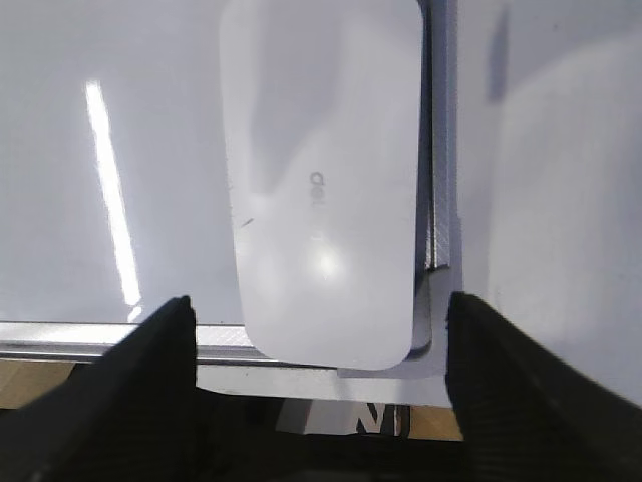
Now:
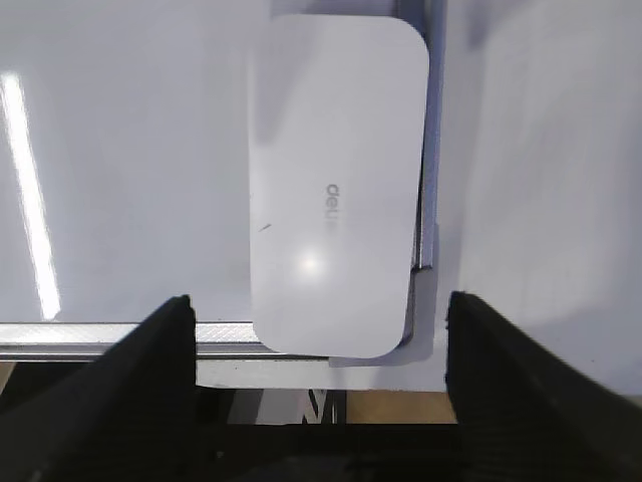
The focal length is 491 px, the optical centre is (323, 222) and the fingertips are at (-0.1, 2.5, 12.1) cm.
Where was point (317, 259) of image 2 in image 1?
[307, 257]
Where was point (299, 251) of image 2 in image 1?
[287, 248]
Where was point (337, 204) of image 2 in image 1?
[323, 194]
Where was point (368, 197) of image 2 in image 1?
[358, 185]
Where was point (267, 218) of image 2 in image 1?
[249, 212]
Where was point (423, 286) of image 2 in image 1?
[440, 289]
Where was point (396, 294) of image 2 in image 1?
[399, 297]
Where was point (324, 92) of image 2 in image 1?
[302, 67]
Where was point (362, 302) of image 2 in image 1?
[360, 306]
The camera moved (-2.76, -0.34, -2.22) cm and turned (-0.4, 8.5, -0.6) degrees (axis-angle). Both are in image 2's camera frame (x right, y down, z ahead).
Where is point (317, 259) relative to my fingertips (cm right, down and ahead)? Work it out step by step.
Match in image 1: (307, 257)
Lens distortion: small
With the camera's turn undone = (307, 257) rotated by (0.4, -8.5, 0.6) degrees = (233, 254)
Parallax in x = 233 - 317 = -84 px
Pixels from centre = 233 - 323 = -90 px
Depth = (focal length · move right - pixels from centre · move ahead) / parallax = (491 · (-2.76) - (-90) · (-2.22)) / (-84) = (-1355.16 - 199.8) / (-84) = -1554.96 / (-84) = 18.5 cm
Right of the camera = (x - centre x) · depth / focal length = (317 - 323) · 18.5 / 491 = -0.2 cm
Down from the camera = (y - centre y) · depth / focal length = (259 - 222) · 18.5 / 491 = 1.4 cm
Offset = (right, down, depth) - fingertips = (-0.2, 1.4, 18.5) - (-0.1, 2.5, 12.1) = (-0.1, -1.1, 6.4) cm
If I closed now, would that point be between the fingertips? no
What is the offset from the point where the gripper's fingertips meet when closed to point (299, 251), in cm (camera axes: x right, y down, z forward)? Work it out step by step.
Match in image 1: (287, 248)
Lens distortion: small
With the camera's turn undone = (287, 248) rotated by (0.4, -8.5, 0.6) degrees = (212, 244)
Parallax in x = 212 - 299 = -87 px
Pixels from centre = 212 - 323 = -111 px
Depth = (focal length · move right - pixels from centre · move ahead) / parallax = (491 · (-2.76) - (-111) · (-2.22)) / (-87) = (-1355.16 - 246.42) / (-87) = -1601.58 / (-87) = 18.4 cm
Right of the camera = (x - centre x) · depth / focal length = (299 - 323) · 18.4 / 491 = -0.9 cm
Down from the camera = (y - centre y) · depth / focal length = (251 - 222) · 18.4 / 491 = 1.1 cm
Offset = (right, down, depth) - fingertips = (-0.9, 1.1, 18.4) - (-0.1, 2.5, 12.1) = (-0.8, -1.4, 6.3) cm
If I closed now, would that point be between the fingertips? no
